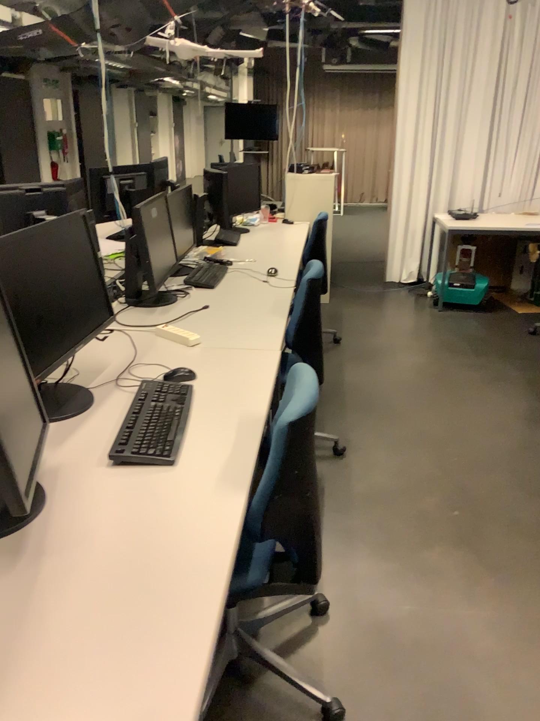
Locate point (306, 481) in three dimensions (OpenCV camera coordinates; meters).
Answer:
(0.09, 0.31, 1.45)

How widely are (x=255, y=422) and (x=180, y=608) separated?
697mm

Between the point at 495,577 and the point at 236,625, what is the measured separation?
3.17ft

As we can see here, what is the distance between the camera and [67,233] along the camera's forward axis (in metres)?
1.71

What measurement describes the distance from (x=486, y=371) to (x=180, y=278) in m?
2.11

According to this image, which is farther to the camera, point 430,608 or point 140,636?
point 430,608

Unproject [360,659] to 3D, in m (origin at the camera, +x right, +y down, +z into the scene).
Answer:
(0.27, 0.92, 1.79)

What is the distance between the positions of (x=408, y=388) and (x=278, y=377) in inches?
72.9

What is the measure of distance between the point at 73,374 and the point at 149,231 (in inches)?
33.4

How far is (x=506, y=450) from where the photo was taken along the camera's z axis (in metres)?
2.93

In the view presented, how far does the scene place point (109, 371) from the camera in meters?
1.98

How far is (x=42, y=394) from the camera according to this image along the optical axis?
1746 millimetres

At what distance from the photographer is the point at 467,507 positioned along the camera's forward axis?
2.51 meters

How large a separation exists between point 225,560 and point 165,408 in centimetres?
63

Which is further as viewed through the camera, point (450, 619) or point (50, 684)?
point (450, 619)

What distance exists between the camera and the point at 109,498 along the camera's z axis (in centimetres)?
131

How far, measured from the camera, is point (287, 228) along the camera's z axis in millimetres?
4664

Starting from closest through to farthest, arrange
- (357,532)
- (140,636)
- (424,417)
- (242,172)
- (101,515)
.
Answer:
(140,636) → (101,515) → (357,532) → (424,417) → (242,172)

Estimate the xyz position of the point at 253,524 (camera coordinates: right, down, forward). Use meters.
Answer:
(-0.03, 0.36, 1.27)

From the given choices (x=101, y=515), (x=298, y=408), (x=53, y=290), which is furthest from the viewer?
(x=53, y=290)

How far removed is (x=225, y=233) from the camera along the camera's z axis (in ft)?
13.2

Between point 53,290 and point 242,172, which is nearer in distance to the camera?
point 53,290

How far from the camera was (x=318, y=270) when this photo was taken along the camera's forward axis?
2.62 metres
